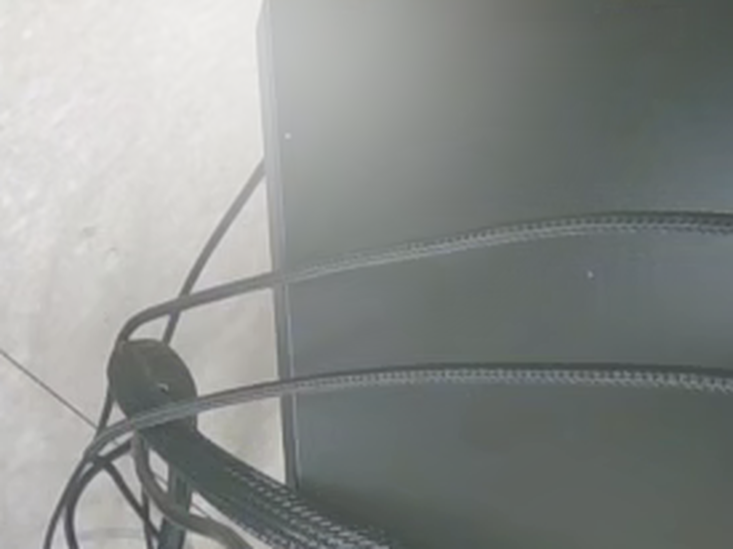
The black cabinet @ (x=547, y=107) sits 12.2 inches from the camera.
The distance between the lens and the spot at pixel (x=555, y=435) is 12.0 inches.
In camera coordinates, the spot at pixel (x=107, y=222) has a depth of 30.7 inches.
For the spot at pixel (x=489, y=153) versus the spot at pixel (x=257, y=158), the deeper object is the spot at pixel (x=257, y=158).
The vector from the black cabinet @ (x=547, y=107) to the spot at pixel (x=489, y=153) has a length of 0.8 inches.
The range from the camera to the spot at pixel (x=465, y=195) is 12.0 inches.
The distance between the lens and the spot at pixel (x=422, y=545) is 11.6 inches.
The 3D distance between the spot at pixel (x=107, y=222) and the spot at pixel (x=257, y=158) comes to 4.8 inches.
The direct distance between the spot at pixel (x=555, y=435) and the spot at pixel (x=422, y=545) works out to 1.9 inches.
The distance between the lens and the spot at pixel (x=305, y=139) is 11.7 inches.
